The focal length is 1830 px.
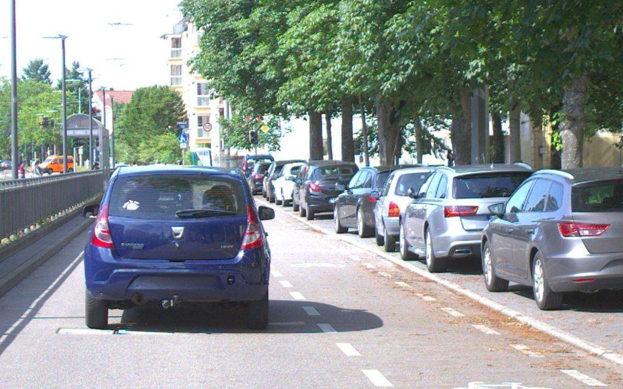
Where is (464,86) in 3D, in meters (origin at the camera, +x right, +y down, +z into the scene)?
(3.72, -2.62, 44.43)

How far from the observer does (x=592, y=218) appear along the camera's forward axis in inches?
723

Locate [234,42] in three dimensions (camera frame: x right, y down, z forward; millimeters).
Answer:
(-3313, -6555, 79058)

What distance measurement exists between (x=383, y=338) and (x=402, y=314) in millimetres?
2542

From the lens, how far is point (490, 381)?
13.0m

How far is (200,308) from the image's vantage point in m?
16.4

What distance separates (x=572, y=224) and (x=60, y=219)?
18.4 m

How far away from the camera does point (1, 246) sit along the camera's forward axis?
81.2 feet

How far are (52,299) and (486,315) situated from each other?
475cm

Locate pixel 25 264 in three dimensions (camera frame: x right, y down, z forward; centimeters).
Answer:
(-380, 92, 2424)

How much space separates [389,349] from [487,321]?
3.02m

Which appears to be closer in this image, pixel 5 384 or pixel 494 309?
pixel 5 384

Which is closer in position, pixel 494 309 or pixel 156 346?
pixel 156 346

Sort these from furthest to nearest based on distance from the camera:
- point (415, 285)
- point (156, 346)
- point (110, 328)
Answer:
point (415, 285), point (110, 328), point (156, 346)

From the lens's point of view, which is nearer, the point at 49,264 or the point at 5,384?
the point at 5,384

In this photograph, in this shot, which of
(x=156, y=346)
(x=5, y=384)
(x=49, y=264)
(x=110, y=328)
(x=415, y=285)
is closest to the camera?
(x=5, y=384)

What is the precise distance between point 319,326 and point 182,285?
1.86 metres

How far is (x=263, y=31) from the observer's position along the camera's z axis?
65.6m

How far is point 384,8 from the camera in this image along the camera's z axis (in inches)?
1658

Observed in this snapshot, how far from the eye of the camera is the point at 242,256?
15959 millimetres

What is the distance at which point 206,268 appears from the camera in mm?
15804

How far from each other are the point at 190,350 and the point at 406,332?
2.67m

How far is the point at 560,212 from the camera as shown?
18.5m
